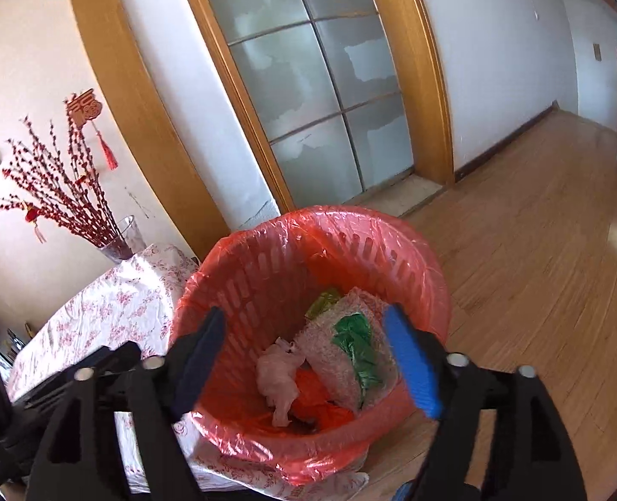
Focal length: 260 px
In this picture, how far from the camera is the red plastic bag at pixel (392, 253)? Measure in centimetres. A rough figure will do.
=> around 29 centimetres
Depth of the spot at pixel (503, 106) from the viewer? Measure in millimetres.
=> around 1332 millimetres
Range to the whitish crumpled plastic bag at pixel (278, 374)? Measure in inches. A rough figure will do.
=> around 12 inches
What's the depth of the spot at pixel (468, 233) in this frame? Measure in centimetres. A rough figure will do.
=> around 112 centimetres
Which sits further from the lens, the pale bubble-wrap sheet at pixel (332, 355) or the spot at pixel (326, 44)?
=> the spot at pixel (326, 44)
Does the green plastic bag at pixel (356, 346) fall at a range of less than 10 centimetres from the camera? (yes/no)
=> no
